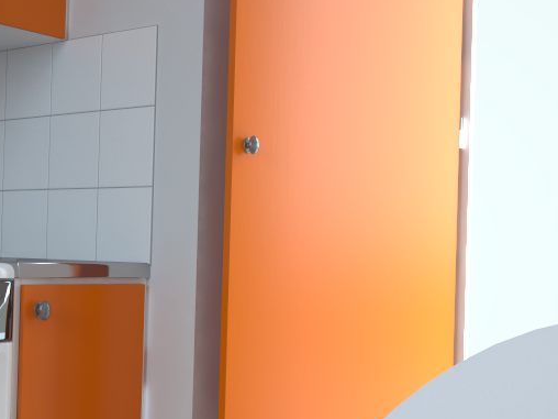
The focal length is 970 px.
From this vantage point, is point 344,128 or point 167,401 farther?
point 344,128

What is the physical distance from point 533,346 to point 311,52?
184cm

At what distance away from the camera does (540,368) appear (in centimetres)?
49

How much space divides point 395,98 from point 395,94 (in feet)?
0.04

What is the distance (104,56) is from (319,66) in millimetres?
521

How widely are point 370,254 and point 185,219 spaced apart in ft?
1.68

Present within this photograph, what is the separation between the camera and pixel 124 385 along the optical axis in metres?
2.19

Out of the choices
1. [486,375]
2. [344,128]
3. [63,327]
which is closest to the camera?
[486,375]

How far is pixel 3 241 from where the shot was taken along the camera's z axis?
259 centimetres

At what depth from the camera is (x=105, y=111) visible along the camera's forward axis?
7.76ft

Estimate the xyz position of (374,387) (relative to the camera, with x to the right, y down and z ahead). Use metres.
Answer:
(0.24, 0.45, 2.44)

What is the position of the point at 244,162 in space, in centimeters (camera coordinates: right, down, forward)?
(-7, -10, 212)

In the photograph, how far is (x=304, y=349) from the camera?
2.25 m

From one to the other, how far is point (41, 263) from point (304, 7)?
2.74 ft

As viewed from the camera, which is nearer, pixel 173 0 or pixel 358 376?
pixel 173 0

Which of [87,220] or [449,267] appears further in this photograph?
[449,267]

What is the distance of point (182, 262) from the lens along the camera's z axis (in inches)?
86.2

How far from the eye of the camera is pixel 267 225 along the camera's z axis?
2.17 metres

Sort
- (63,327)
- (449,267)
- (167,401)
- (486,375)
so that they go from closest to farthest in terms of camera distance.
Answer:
(486,375), (63,327), (167,401), (449,267)

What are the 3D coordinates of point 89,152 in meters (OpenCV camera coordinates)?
(-0.46, -0.14, 2.40)

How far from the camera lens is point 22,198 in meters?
2.55

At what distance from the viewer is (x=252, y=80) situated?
214 cm

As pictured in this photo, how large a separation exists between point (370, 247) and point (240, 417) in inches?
22.9
